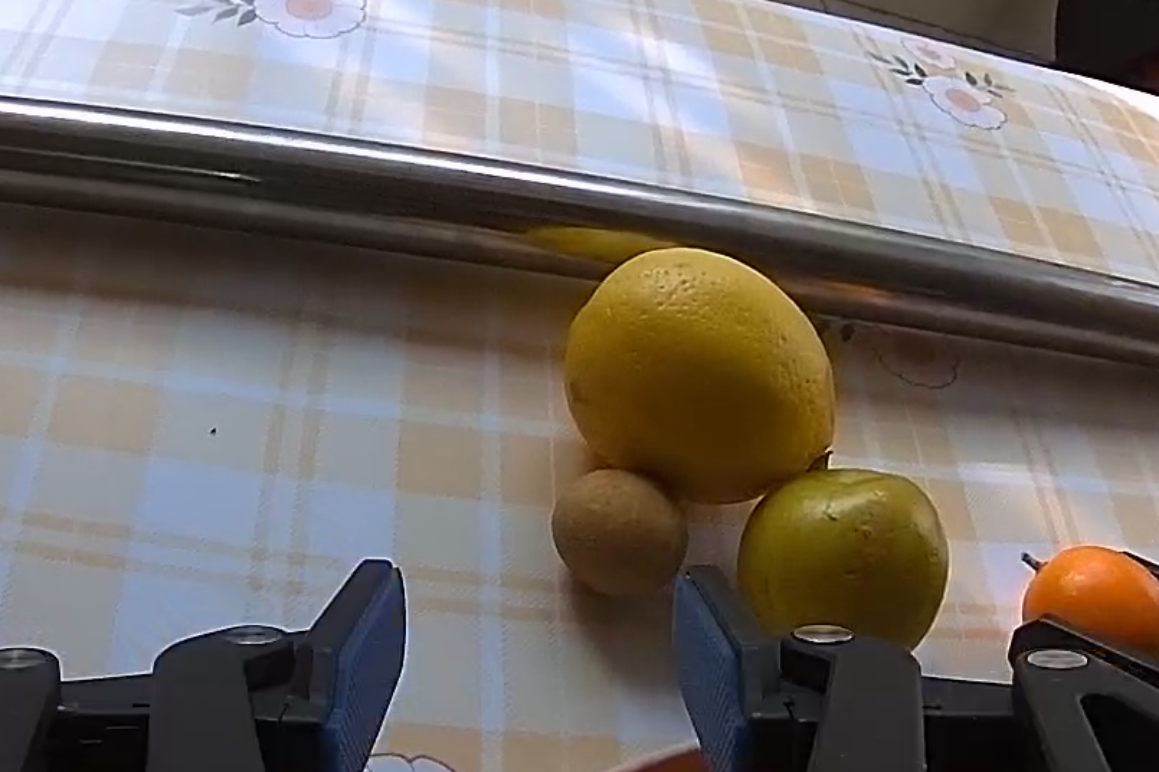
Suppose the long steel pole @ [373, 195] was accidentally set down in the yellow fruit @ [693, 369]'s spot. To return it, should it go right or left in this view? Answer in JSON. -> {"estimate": "left"}
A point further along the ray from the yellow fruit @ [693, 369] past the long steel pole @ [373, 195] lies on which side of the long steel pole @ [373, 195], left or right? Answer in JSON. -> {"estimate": "left"}
